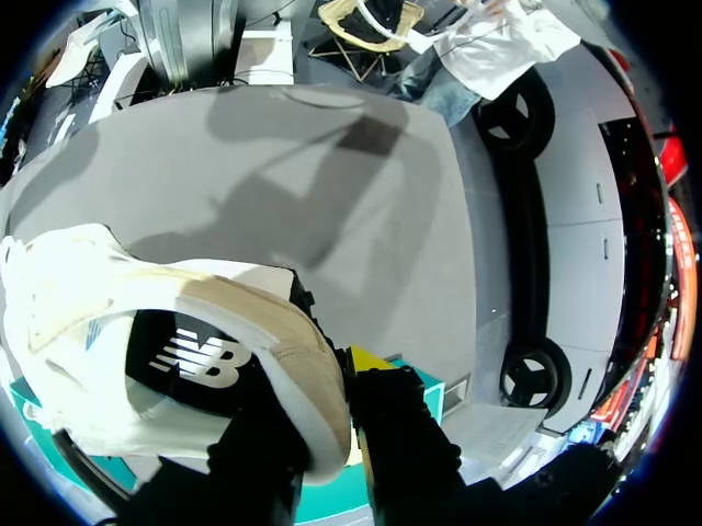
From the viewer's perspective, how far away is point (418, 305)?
0.49 meters

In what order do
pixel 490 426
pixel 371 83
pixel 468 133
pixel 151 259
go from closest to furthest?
pixel 151 259 < pixel 490 426 < pixel 371 83 < pixel 468 133

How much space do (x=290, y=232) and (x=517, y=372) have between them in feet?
8.77

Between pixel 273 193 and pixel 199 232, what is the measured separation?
0.478 feet

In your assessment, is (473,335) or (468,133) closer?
(473,335)

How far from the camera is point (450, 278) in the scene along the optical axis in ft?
1.73

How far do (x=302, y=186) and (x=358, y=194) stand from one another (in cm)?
11.0

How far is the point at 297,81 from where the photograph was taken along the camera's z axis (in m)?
1.17

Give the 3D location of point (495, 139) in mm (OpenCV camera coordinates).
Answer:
(1532, -1245, 1737)

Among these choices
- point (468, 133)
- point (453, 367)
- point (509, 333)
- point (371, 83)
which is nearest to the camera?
point (453, 367)

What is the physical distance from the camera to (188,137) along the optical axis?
12.28 inches

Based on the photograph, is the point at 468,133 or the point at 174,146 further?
the point at 468,133

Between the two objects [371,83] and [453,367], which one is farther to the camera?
[371,83]

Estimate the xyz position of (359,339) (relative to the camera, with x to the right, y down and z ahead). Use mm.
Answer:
(30, 148, 432)

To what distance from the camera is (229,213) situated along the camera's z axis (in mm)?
348

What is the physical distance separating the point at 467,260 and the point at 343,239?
1.172 feet

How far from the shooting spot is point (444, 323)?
1.704 feet

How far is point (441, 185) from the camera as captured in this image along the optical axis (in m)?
0.53

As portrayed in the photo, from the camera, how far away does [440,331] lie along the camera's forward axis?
20.22 inches

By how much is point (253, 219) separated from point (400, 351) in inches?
15.55

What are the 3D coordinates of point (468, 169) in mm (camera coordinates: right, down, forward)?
(1099, -821, 1712)

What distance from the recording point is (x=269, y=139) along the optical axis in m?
0.37

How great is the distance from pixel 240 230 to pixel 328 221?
15.6cm
